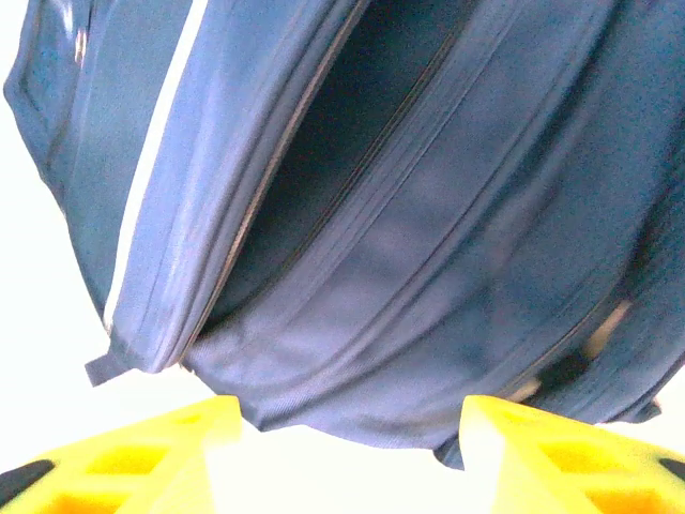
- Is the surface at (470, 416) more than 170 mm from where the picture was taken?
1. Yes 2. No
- 2
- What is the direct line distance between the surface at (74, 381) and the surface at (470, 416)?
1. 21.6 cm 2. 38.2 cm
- 2
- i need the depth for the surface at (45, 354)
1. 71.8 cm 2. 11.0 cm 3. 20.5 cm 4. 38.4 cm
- 4
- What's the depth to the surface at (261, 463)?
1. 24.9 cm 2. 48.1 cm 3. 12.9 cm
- 1
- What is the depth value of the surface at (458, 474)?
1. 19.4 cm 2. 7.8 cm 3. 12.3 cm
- 1
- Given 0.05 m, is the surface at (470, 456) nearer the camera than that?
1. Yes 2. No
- 2
